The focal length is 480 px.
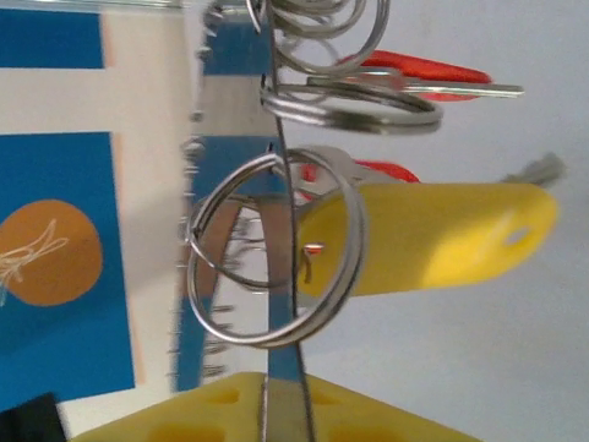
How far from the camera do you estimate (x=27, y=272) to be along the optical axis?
2.306ft

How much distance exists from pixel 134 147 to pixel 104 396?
0.398 metres

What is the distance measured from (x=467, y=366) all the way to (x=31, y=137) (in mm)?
729

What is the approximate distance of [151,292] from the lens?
2.515ft

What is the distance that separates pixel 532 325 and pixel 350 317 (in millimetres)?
154

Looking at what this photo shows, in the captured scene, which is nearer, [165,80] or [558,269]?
[558,269]

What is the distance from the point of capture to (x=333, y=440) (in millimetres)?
68

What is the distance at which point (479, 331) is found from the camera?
0.740 ft

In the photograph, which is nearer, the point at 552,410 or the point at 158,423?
the point at 158,423

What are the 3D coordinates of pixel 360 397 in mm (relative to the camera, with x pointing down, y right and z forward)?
(29, 11, 80)

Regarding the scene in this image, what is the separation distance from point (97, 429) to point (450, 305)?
0.205 meters

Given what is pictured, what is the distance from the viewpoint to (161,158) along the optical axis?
803 millimetres

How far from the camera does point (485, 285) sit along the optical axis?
0.220 m

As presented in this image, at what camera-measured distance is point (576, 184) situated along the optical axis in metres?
0.176

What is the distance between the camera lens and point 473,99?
0.216 metres

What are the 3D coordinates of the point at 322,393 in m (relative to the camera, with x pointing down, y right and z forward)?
(0.029, 0.005, 0.081)
